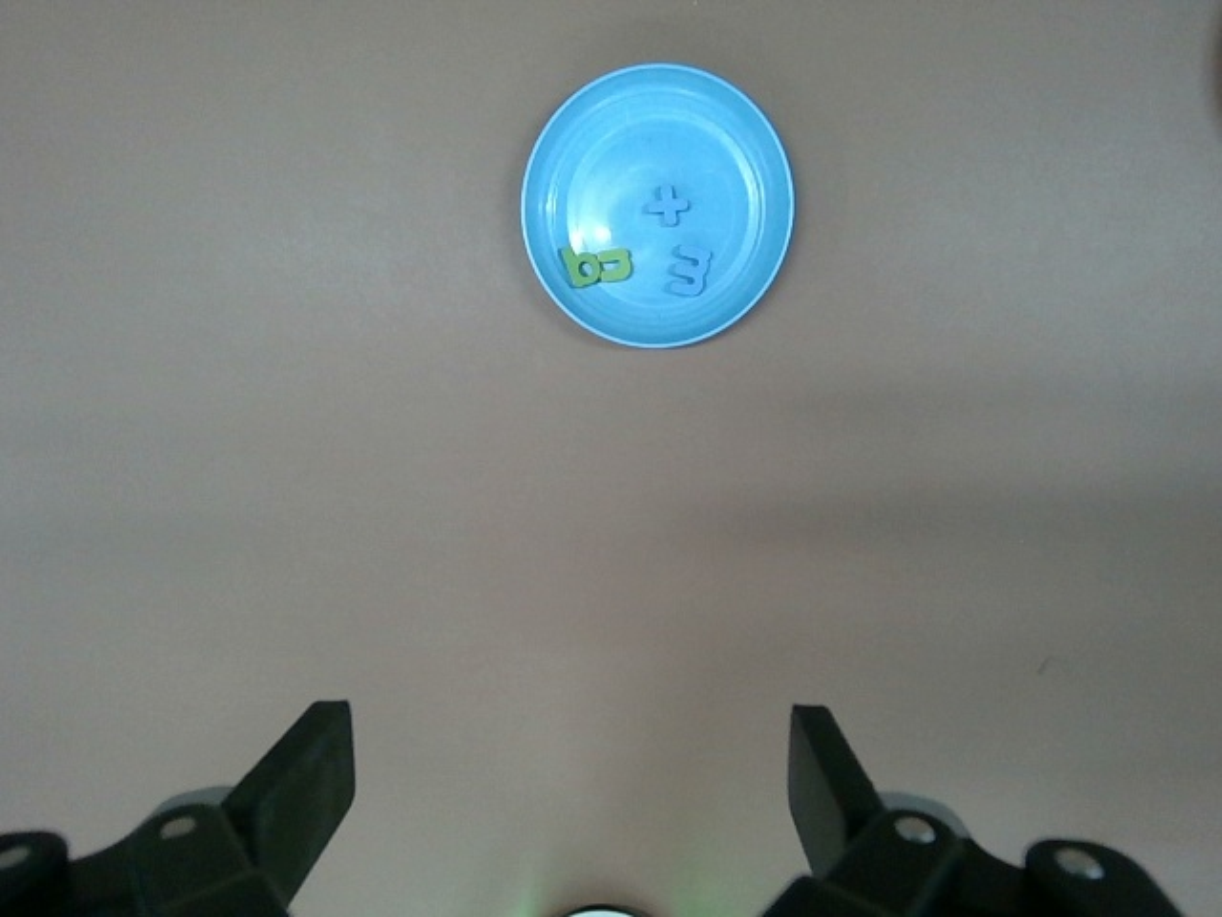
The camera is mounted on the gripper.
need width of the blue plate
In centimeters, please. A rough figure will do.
20 centimetres.
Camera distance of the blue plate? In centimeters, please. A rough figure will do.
55 centimetres.
